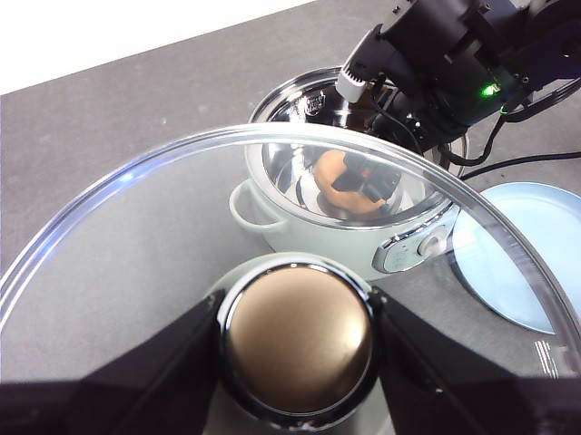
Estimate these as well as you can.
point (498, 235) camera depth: 16.4 centimeters
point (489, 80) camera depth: 29.8 centimeters
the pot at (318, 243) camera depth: 41.0 centimeters
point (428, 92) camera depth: 33.0 centimeters
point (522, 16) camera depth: 27.5 centimeters
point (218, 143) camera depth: 17.7 centimeters
